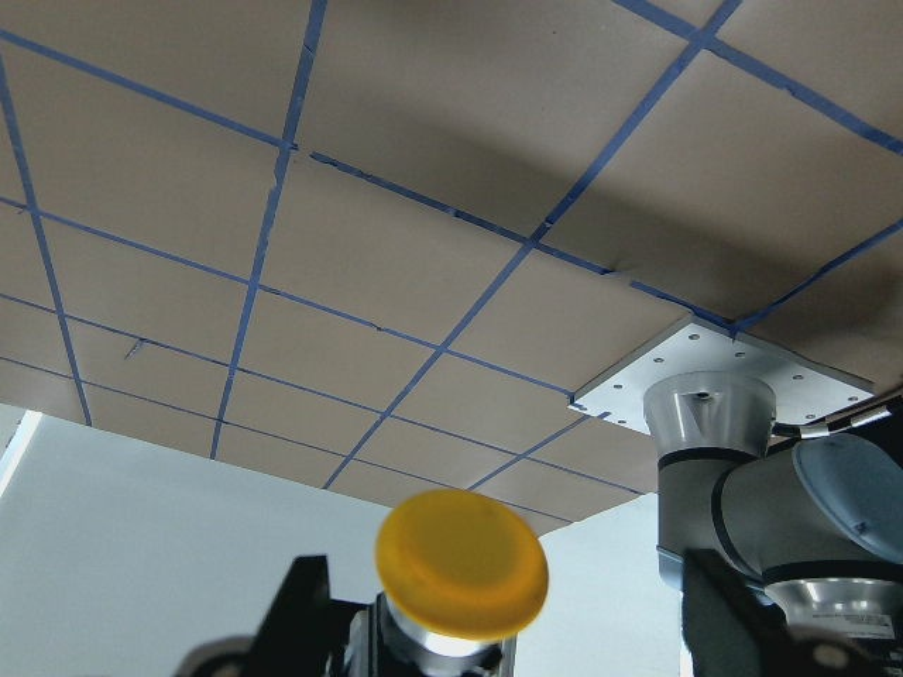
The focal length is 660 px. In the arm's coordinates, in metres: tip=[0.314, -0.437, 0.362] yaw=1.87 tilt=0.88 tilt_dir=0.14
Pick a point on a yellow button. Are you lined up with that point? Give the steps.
Yellow button: at (462, 567)
Where the gripper would land, going straight down: above the image
Gap right in the image ≈ -0.012 m
Gap up in the image ≈ -0.037 m
Image right, in the arm's axes = (cos(yaw), sin(yaw)) = (cos(1.87), sin(1.87)) = (-0.295, 0.956)
Image up, in the arm's axes = (-sin(yaw), cos(yaw)) = (-0.956, -0.295)
Move = gap right × image right + gap up × image up = -0.012 × (-0.295, 0.956) + (-0.037) × (-0.956, -0.295) = (0.039, -0.001) m
Target = tip + move = (0.314, -0.437) + (0.039, -0.001) = (0.353, -0.438) m
Length of the move = √(0.039² + (-0.001)²) = 0.039 m
Lined up (within 0.02 m)? 0.039 ≥ 0.02, so no
